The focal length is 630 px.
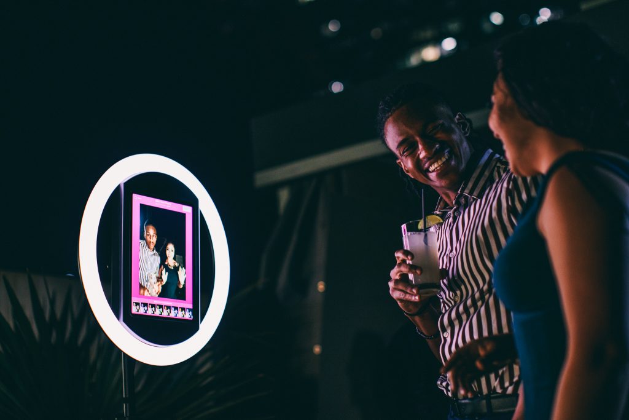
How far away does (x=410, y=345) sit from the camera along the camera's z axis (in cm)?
238

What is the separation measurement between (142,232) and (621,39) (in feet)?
7.43

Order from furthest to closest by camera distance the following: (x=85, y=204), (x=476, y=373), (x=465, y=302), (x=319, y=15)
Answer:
(x=319, y=15) > (x=85, y=204) > (x=465, y=302) > (x=476, y=373)

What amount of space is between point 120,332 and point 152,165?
1.67 feet

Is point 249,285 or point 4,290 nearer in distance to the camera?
point 4,290

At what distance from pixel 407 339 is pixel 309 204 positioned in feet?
3.83

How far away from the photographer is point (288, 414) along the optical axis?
3018mm

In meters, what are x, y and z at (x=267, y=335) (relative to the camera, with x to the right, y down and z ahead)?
(-0.23, 0.62, 3.08)

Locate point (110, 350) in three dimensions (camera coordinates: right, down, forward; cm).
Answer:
(-70, 49, 217)

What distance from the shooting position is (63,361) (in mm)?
1870

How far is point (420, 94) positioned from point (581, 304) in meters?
0.96

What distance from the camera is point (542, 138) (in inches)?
37.1

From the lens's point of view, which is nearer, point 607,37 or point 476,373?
point 476,373

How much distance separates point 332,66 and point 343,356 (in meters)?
2.47

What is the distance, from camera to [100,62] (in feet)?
8.77

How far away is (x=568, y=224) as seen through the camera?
31.3 inches

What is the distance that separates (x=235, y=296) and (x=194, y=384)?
657 mm

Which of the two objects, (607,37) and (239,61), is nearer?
(607,37)

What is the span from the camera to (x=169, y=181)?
100.0 inches

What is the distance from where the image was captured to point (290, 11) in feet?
13.3

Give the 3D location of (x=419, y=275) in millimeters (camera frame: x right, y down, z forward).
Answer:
(236, 148, 1411)

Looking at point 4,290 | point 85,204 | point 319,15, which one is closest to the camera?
point 85,204

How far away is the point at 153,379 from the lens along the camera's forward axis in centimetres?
241
